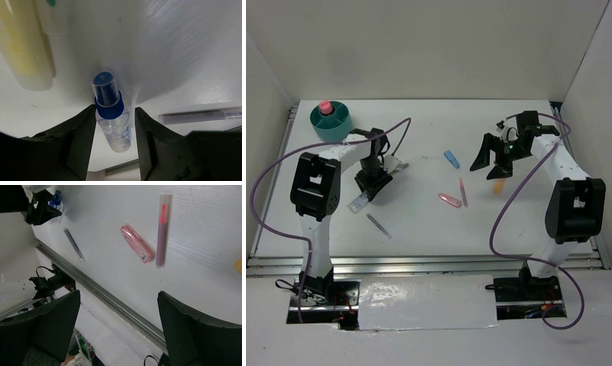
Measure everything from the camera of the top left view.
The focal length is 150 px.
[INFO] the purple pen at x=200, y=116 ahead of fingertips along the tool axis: 1.2cm.
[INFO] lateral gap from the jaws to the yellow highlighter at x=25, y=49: 4.8cm left.
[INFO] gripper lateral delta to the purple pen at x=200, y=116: 10.5cm right.
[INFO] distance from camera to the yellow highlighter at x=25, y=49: 8.3cm.
